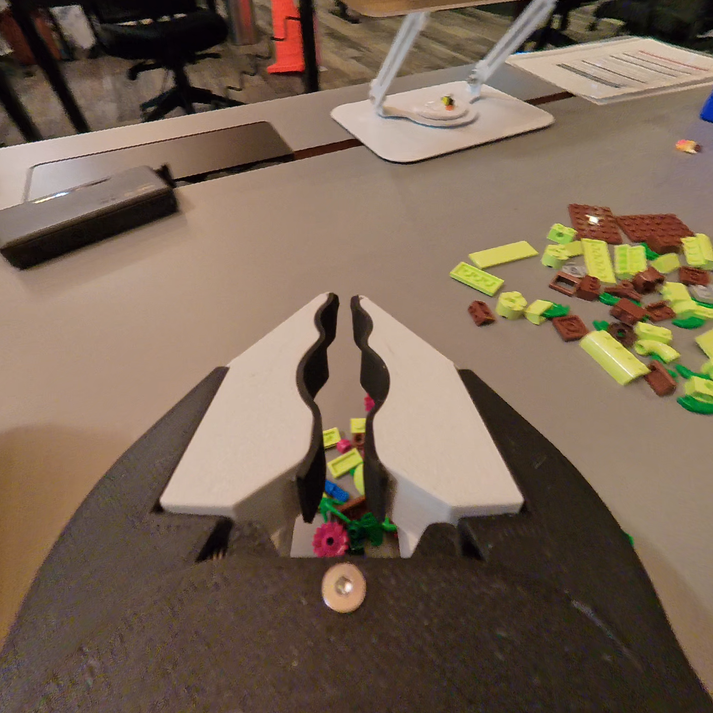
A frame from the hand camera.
Depth comparison between the spot at pixel <102, 313> and the spot at pixel <21, 535>: which is farther?

The spot at pixel <102, 313>.

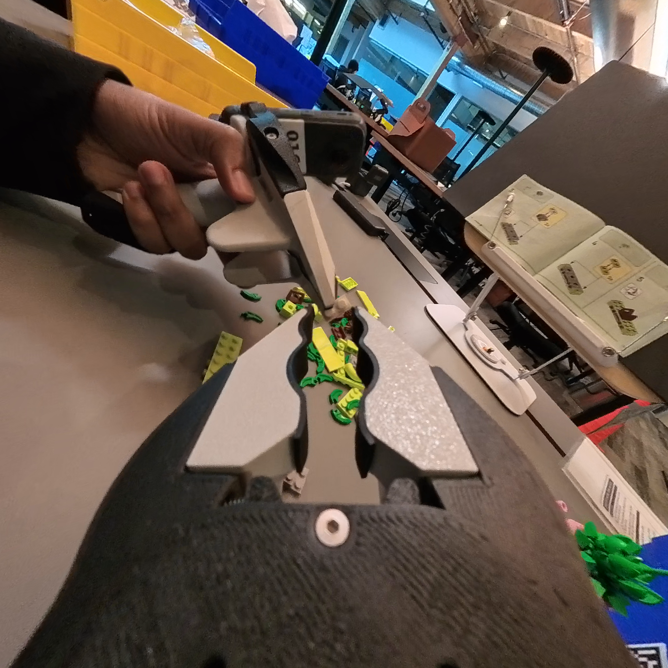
Depth comparison between the spot at pixel <580, 20> and the spot at pixel <562, 392>: which is farther?

The spot at pixel <580, 20>.

